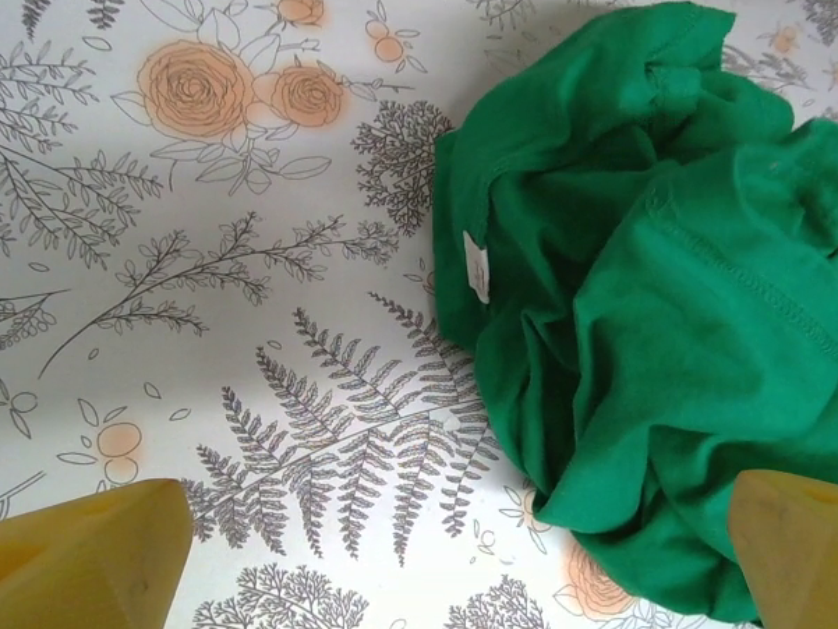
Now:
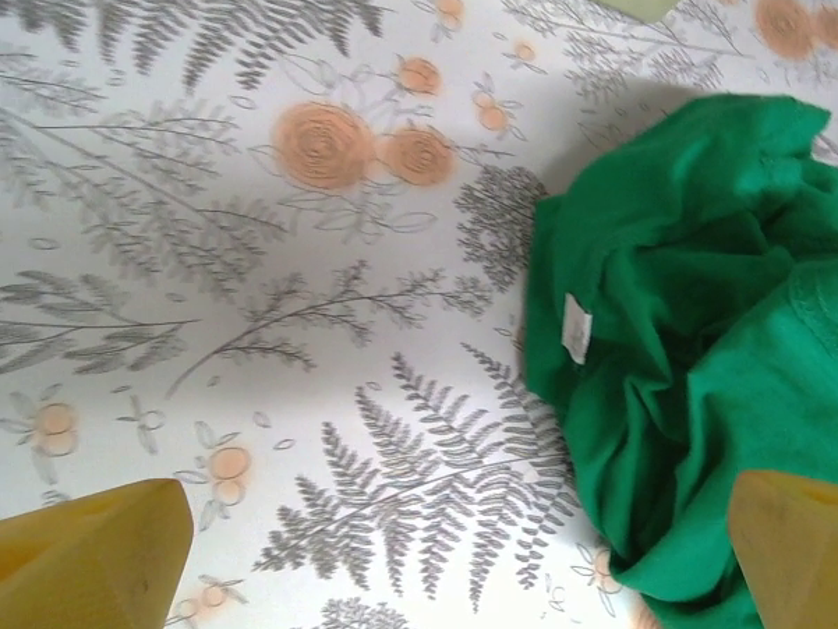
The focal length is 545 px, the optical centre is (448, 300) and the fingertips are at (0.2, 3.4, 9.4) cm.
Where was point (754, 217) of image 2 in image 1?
[642, 131]
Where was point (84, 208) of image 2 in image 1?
out of view
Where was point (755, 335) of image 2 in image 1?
[622, 252]
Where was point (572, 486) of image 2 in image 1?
[492, 429]
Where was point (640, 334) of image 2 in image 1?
[532, 264]
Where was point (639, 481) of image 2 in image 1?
[547, 417]
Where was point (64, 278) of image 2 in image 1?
out of view
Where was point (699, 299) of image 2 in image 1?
[591, 223]
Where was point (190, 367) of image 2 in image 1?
[63, 341]
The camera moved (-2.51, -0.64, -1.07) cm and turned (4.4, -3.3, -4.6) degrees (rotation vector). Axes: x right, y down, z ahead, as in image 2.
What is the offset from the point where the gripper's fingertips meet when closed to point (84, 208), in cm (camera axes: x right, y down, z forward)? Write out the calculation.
Same point in image 1: out of view, so can't triangulate
Depth by eye: about 19.6 cm
Right of the camera: about -13.3 cm
Down from the camera: about -3.4 cm
Offset = (right, down, depth) - fingertips = (-13.3, -3.4, 19.6) - (0.2, 3.4, 9.4) = (-13.5, -6.8, 10.2) cm
Would the fingertips close on that exact spot? no
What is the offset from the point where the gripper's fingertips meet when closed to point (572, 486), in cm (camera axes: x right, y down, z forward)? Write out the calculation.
Same point in image 1: (492, 429)
Lens distortion: small
Corrected for the turn = (492, 429) rotated by (-4.4, 3.3, 4.6) degrees = (513, 479)
Parallax in x = 513 - 572 = -59 px
Pixels from centre = 513 - 448 = 65 px
Depth = (focal length * move right - pixels from centre * move ahead) / parallax = (545 * (-2.51) - 65 * (-1.07)) / (-59) = (-1367.95 - (-69.55)) / (-59) = -1298.4 / (-59) = 22.0 cm
Right of the camera = (x - centre x) * depth / focal length = (572 - 448) * 22.0 / 545 = 5.0 cm
Down from the camera = (y - centre y) * depth / focal length = (486 - 300) * 22.0 / 545 = 7.5 cm
Offset = (right, down, depth) - fingertips = (5.0, 7.5, 22.0) - (0.2, 3.4, 9.4) = (4.8, 4.1, 12.6) cm
Would the fingertips close on that exact spot? no
